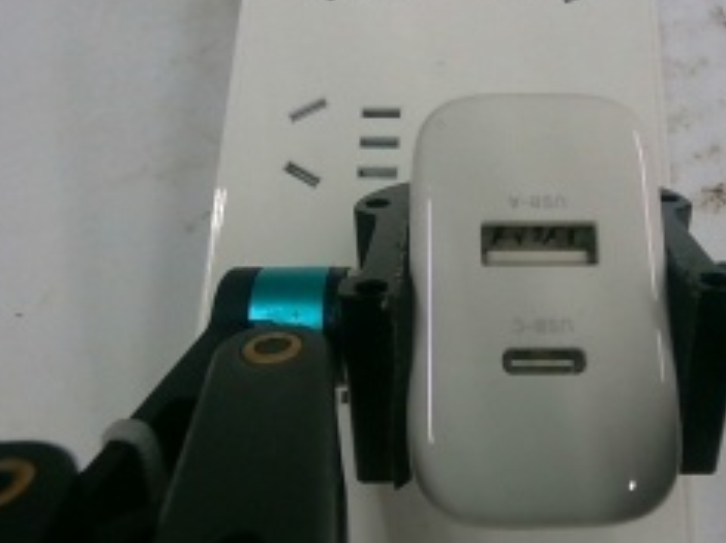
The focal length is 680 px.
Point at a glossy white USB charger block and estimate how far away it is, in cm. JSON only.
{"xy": [544, 318], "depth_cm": 9.2}
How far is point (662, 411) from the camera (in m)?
0.088
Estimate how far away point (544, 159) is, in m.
0.101
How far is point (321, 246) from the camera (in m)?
0.123
